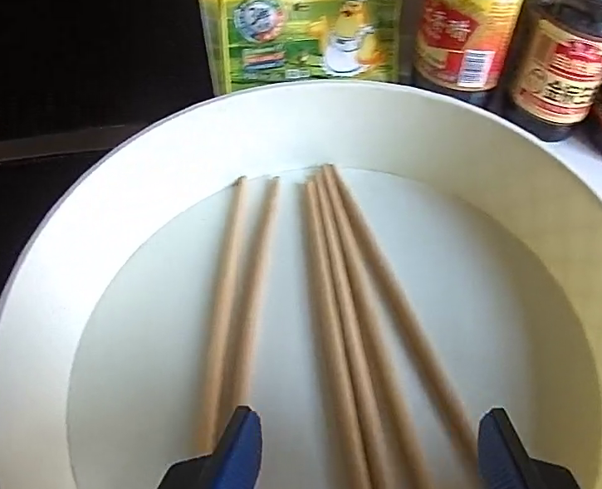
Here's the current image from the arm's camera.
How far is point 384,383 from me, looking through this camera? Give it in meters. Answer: 0.219 m, roughly.
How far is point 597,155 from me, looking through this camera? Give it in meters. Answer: 0.342 m, roughly.
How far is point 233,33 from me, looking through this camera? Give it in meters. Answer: 0.344 m, roughly.
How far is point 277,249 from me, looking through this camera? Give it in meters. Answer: 0.267 m, roughly.
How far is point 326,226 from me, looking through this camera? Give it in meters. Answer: 0.269 m, roughly.
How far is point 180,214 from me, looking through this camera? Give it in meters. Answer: 0.282 m, roughly.
